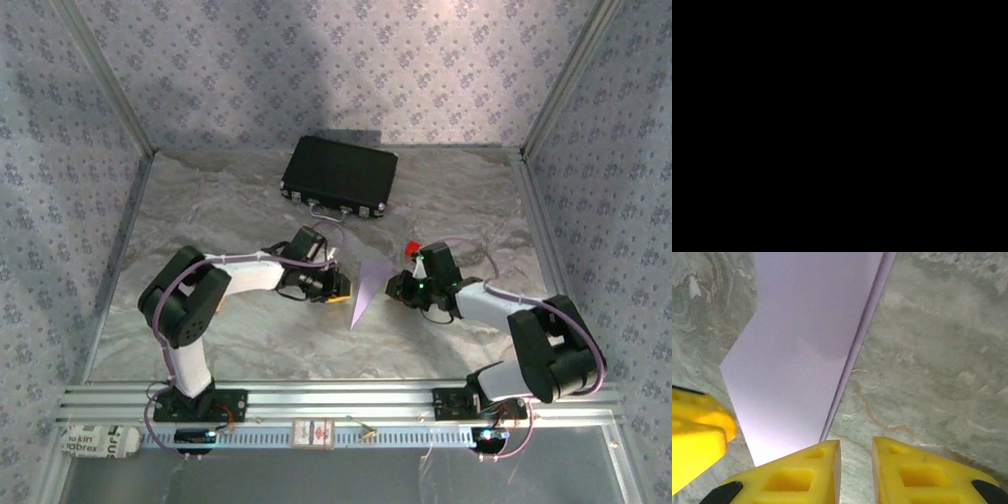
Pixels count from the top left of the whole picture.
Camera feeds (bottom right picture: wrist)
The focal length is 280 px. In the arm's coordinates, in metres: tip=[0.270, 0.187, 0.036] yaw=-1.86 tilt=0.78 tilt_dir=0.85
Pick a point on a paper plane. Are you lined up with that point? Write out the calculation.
Paper plane: pixel (811, 319)
Going straight down, the gripper lands at: (894, 429)
Offset right in the picture ≈ -0.044 m
Offset up in the picture ≈ 0.043 m
Picture right, in the arm's axes = (cos(yaw), sin(yaw)) = (cos(-1.86), sin(-1.86)) = (-0.285, -0.958)
Picture up, in the arm's axes = (-sin(yaw), cos(yaw)) = (0.958, -0.285)
Move = offset right * picture right + offset up * picture up = -0.044 * (-0.285, -0.958) + 0.043 * (0.958, -0.285) = (0.054, 0.030) m
New position = tip + move = (0.270, 0.187) + (0.054, 0.030) = (0.324, 0.217) m
Length of the move = sqrt(0.054^2 + 0.030^2) = 0.062 m
Lined up (within 0.02 m)? 0.062 >= 0.02, so no
